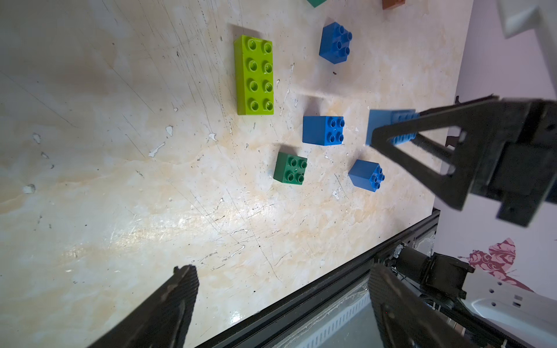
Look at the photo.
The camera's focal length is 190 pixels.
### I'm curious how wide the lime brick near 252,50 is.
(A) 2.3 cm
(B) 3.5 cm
(B) 3.5 cm

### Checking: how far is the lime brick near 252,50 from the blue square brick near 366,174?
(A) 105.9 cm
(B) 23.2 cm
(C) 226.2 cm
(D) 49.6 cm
(B) 23.2 cm

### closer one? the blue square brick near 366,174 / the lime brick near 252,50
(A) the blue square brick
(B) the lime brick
(B) the lime brick

